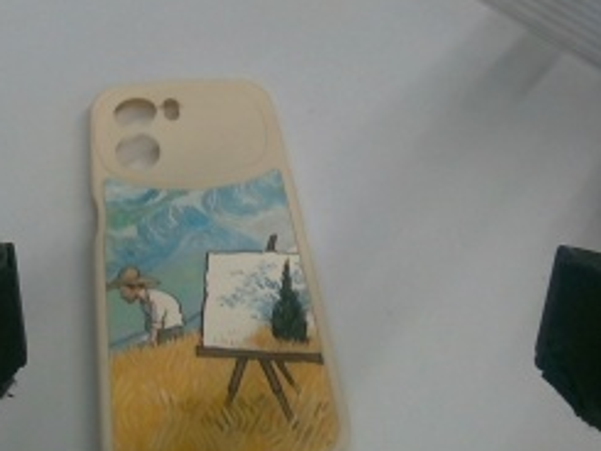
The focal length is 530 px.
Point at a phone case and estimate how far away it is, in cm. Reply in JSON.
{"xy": [219, 393], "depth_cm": 17.3}
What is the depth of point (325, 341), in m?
0.19
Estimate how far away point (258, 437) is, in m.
0.17
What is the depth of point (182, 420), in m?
0.17
